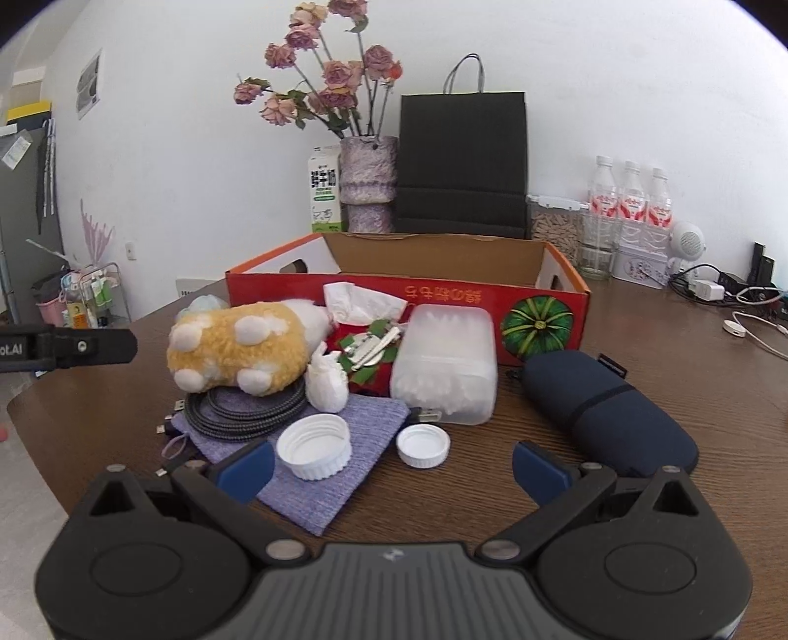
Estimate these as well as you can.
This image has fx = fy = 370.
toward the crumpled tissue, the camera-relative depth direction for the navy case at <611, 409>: farther
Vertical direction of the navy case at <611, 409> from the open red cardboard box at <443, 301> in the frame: down
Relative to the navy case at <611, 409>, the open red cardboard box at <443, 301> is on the left in the image.
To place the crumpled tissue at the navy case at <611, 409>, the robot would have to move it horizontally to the right in the image.
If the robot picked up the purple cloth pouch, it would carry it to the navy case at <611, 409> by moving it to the right in the frame.
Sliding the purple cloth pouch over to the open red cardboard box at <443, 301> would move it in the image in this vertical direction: up.
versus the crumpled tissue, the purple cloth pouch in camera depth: closer
